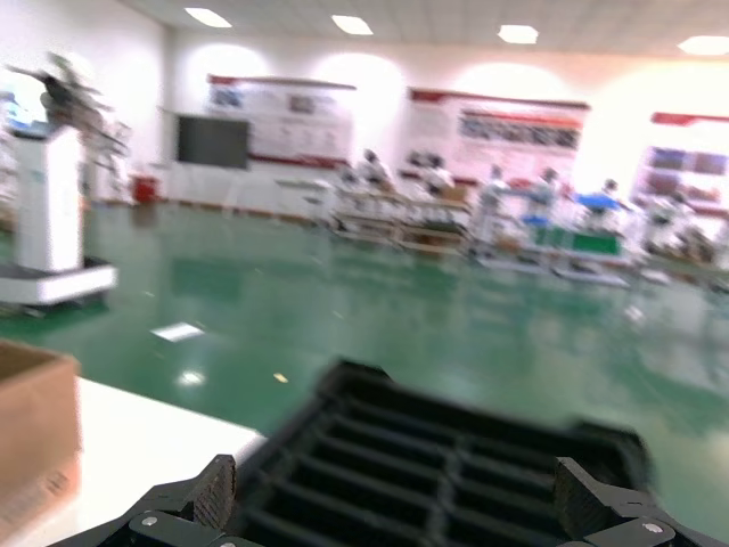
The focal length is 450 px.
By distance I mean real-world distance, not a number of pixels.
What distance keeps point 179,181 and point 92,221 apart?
5.517 feet

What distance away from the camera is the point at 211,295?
139.70 inches

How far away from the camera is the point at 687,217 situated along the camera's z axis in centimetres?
494.4

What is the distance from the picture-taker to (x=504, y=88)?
5.95m

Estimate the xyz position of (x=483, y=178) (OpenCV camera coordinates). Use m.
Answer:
(1.619, -1.362, 6.194)

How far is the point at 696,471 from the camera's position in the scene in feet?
6.58

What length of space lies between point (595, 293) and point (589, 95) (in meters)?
2.58

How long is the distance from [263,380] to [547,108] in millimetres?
5336

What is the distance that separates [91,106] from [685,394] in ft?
13.52

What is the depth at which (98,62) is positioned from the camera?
19.093 ft

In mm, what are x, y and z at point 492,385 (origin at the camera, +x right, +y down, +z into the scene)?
(731, 636, 2594)

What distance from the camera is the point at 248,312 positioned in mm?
3280

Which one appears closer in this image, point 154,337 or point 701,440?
point 701,440

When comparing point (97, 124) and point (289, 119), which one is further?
point (289, 119)

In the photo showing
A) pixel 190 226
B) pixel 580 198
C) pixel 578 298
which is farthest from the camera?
pixel 190 226

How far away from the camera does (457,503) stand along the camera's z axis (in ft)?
1.28

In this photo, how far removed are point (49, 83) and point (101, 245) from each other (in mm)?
2218

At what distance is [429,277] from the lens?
4989mm

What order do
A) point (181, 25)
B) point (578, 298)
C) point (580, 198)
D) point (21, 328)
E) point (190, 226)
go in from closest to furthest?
point (21, 328), point (578, 298), point (580, 198), point (190, 226), point (181, 25)

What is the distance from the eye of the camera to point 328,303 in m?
3.70

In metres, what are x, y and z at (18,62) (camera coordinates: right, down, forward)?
(-3.885, -2.393, 4.932)

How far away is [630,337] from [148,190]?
22.625 ft

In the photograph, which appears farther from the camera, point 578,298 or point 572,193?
point 572,193
